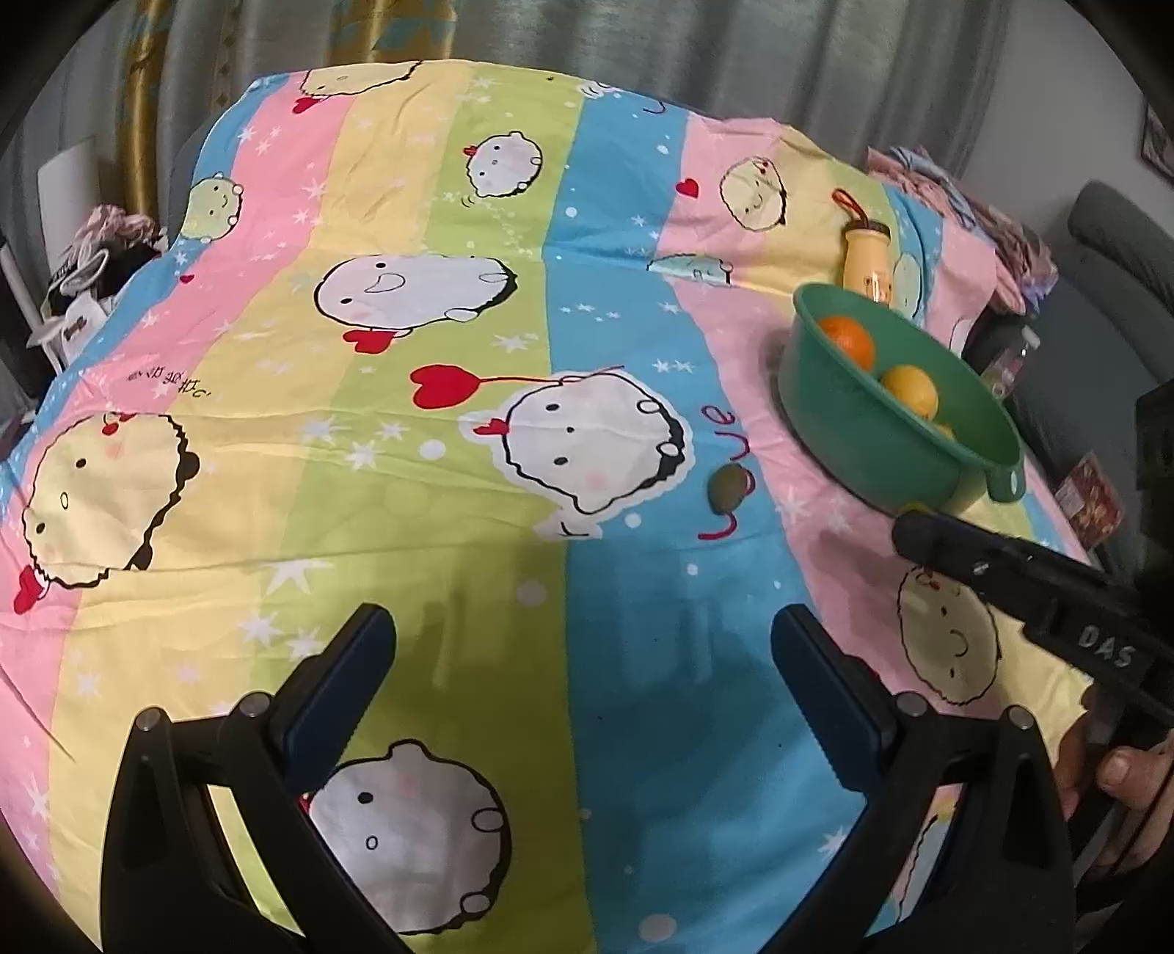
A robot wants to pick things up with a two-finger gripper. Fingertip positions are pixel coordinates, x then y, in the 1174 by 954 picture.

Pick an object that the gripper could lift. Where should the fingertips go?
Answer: [[690, 488], [756, 492]]

